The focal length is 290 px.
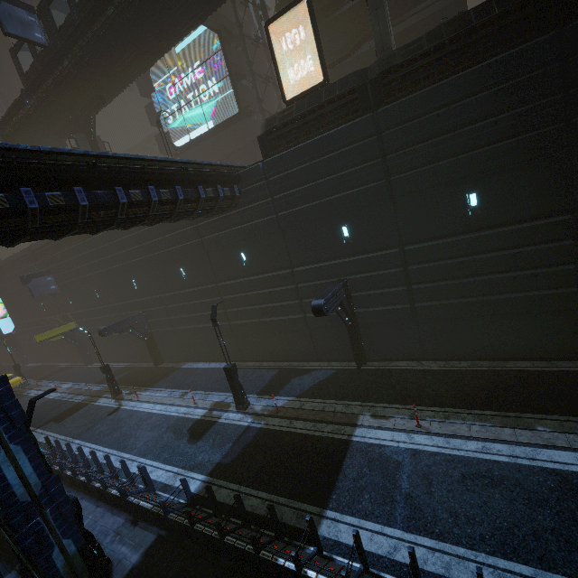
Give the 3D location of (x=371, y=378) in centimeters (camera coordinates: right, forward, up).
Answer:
(414, 1447, -450)

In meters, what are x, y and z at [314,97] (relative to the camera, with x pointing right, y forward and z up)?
(1.24, 13.94, 9.21)

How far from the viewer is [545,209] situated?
35.7 ft

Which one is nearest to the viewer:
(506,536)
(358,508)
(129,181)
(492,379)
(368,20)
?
(506,536)

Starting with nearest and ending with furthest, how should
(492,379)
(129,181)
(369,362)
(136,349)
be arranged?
(129,181)
(492,379)
(369,362)
(136,349)

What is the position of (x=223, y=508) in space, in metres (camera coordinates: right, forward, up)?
(-2.19, 9.66, -7.32)

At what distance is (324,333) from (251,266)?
6.06 meters

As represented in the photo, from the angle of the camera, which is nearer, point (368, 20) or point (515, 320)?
point (515, 320)

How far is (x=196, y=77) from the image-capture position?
2692 centimetres

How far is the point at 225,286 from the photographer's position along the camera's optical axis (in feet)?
63.1

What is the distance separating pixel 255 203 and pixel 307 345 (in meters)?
9.00

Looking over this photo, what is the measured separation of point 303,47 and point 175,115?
14436 millimetres

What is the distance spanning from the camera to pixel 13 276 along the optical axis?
112ft

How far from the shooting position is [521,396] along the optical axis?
1078 cm

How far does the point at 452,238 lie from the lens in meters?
12.4

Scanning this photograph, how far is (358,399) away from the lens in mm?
13180

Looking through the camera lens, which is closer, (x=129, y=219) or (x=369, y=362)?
(x=129, y=219)

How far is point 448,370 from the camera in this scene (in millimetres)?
13422

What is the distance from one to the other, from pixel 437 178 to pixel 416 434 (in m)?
10.1

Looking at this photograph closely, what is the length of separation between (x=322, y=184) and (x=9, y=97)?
66.2 meters

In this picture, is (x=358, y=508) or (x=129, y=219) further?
(x=129, y=219)

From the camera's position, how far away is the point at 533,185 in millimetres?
10844

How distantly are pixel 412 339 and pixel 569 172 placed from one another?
8853 millimetres
